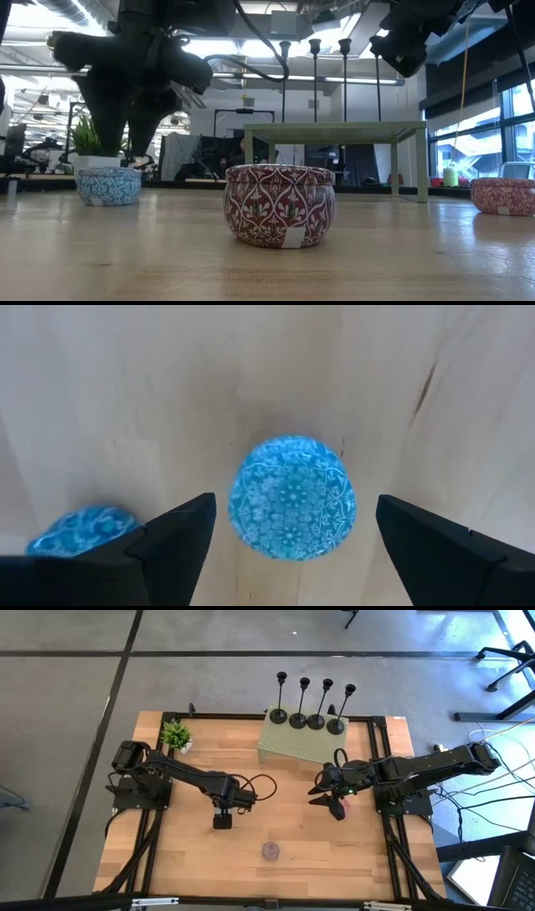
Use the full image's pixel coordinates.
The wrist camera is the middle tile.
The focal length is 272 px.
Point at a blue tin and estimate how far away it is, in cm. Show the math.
Location: (292, 497)
Edge pixels: (229, 498), (354, 498)
Apparent size = 354 - 229 = 125 px
Physical size ≈ 5.3 cm
Distance from the camera = focal length * physical size / apparent size = 272 * 5.3 / 125 = 11.5 cm
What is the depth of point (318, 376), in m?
0.14
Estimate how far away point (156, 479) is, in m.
0.17
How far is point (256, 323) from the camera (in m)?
0.13
